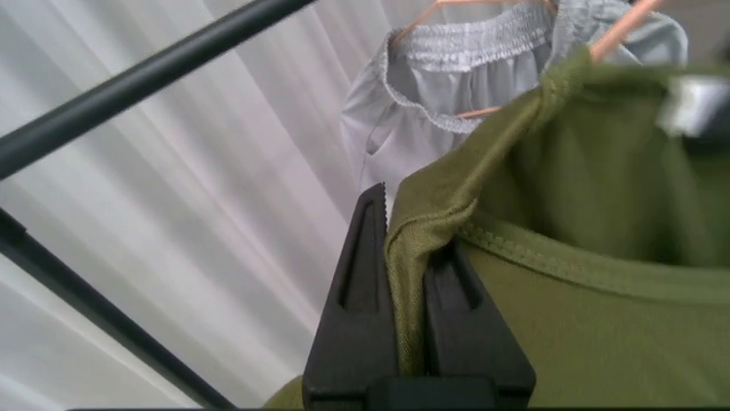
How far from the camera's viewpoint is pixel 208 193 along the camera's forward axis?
940 mm

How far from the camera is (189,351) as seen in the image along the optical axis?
1056mm

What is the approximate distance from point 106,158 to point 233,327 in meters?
0.567

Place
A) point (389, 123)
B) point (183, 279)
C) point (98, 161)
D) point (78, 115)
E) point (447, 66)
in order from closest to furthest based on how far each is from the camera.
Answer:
point (78, 115) < point (447, 66) < point (389, 123) < point (98, 161) < point (183, 279)

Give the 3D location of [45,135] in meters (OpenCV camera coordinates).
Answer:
(-0.272, -0.064, 0.315)

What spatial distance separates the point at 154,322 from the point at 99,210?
337mm

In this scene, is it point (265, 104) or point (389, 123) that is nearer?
point (389, 123)

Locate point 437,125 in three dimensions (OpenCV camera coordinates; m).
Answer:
(0.089, -0.100, 0.442)

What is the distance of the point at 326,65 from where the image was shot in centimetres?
97.6

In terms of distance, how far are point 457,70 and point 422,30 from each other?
0.212 feet

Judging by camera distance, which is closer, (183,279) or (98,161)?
(98,161)

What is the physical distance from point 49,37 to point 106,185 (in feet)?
1.009

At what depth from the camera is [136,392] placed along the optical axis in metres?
0.993

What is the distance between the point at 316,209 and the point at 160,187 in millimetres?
411

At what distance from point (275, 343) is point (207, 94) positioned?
759mm

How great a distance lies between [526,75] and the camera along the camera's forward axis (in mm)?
414

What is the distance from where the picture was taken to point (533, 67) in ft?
1.330

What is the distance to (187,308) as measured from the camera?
101.4cm

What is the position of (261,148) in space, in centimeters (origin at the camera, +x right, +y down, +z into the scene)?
(-26.4, -15.8, 97.4)

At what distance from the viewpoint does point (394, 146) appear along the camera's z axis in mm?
537

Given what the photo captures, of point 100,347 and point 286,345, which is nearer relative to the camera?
point 100,347

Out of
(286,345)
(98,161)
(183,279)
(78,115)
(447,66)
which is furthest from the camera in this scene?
(286,345)

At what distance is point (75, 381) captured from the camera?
2.992ft
